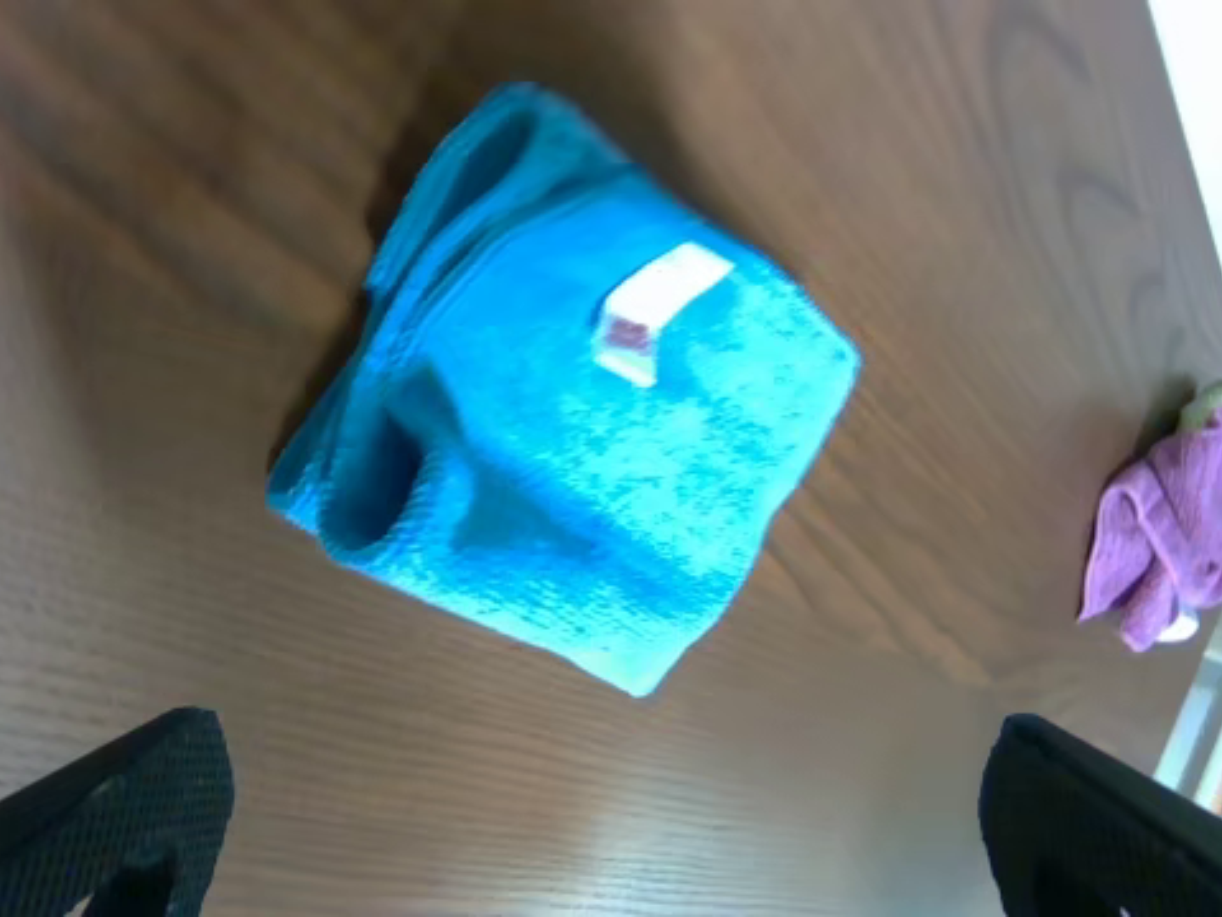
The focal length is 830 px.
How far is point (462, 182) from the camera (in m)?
0.168
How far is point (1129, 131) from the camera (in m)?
0.432
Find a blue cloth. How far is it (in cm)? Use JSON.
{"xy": [548, 495], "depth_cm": 20.1}
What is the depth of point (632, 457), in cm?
21.2
